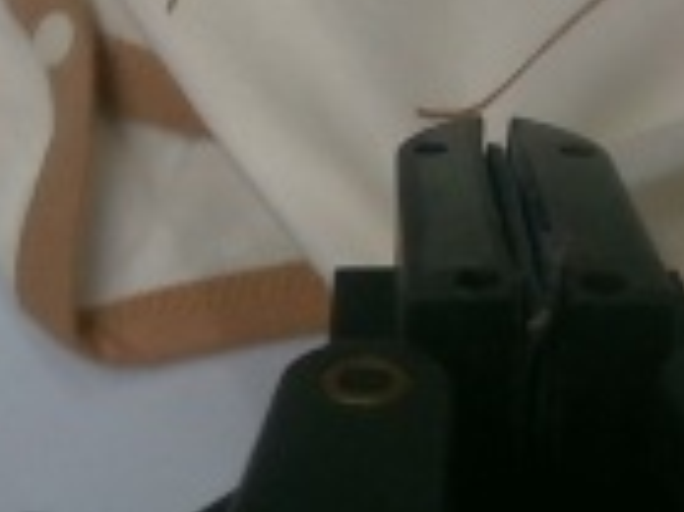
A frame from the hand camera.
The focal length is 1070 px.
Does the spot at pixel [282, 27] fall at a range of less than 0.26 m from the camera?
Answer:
Yes.
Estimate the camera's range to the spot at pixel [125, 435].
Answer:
0.156 m.
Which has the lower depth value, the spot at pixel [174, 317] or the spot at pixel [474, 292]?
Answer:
The spot at pixel [474, 292].
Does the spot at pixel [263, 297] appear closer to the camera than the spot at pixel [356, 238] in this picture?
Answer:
No.
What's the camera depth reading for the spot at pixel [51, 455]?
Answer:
0.157 m.
